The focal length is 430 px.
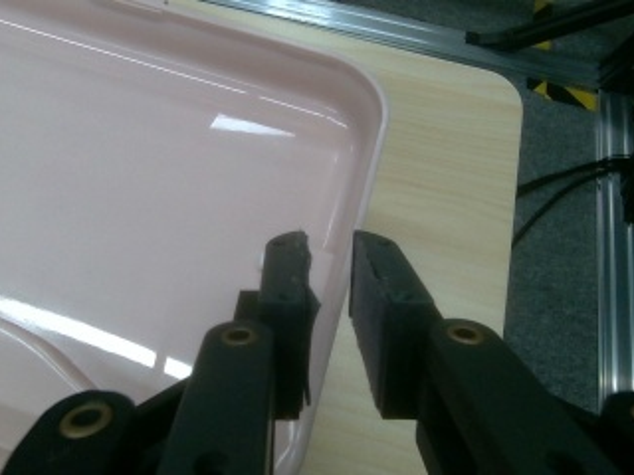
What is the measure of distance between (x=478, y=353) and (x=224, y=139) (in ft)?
0.565

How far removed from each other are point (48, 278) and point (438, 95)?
247 mm

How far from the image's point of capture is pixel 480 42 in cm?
105.6

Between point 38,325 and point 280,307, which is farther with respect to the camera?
point 38,325

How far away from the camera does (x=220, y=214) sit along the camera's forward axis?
0.658ft

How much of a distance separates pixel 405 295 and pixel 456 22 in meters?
1.183

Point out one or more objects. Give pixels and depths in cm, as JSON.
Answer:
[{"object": "lid", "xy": [88, 149], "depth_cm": 20.6}]

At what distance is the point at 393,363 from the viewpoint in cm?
7.8

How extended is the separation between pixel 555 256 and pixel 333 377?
2.856ft

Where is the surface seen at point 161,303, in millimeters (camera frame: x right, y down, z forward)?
(-69, 29, 186)

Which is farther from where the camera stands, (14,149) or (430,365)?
(14,149)

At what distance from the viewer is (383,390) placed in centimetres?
7.9

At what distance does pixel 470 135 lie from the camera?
276 millimetres

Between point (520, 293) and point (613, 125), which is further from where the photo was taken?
point (613, 125)

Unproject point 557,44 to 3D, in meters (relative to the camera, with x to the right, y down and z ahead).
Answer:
(0.587, -0.473, 1.089)

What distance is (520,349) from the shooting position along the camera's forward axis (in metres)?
0.875

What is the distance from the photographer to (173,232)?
19.6 centimetres

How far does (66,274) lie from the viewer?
18.8cm
